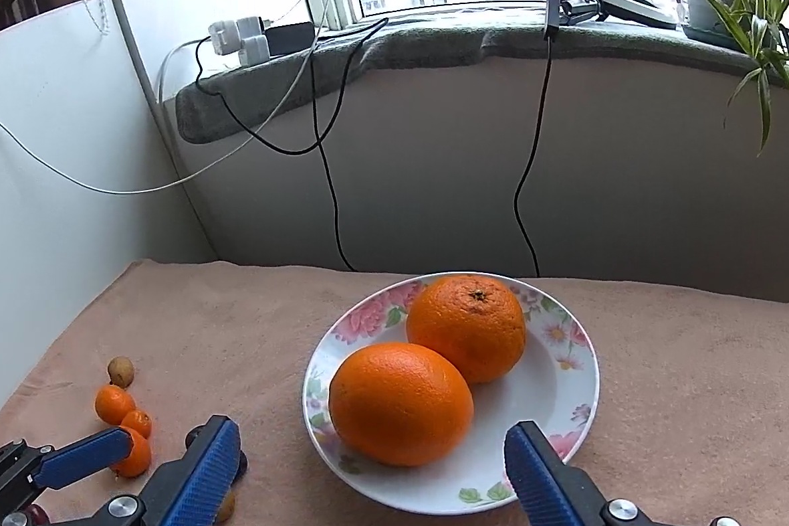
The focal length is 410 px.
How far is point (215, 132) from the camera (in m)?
0.489
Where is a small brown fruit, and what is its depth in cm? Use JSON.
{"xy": [119, 368], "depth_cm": 32.7}
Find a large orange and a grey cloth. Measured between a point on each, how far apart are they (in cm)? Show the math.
Large orange: at (401, 405), depth ≈ 18.8 cm
Grey cloth: at (442, 39), depth ≈ 33.4 cm
Difference across the image ≈ 31.8 cm
Depth difference = 33.4 - 18.8 = 14.6 cm
Distance = sqrt(difference across the image^2 + depth difference^2) = sqrt(31.8^2 + 14.6^2) = 35.0 cm
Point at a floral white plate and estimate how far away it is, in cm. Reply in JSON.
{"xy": [553, 389], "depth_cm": 22.5}
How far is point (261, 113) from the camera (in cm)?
44.8
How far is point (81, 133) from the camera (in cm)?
39.8
